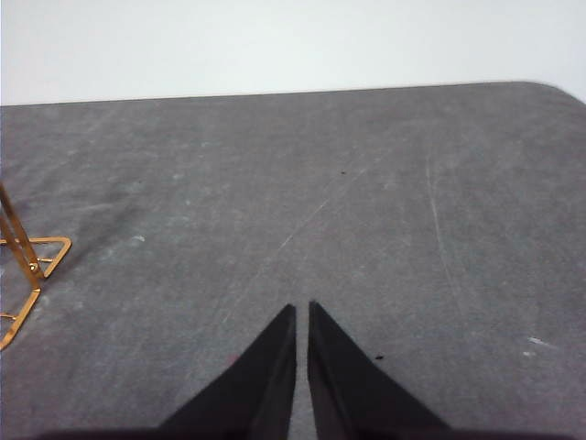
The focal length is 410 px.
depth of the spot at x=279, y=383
8.7 cm.
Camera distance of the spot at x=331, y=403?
8.2 cm.
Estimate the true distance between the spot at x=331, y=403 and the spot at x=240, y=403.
2.0 cm.
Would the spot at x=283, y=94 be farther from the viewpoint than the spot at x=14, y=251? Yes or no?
Yes.
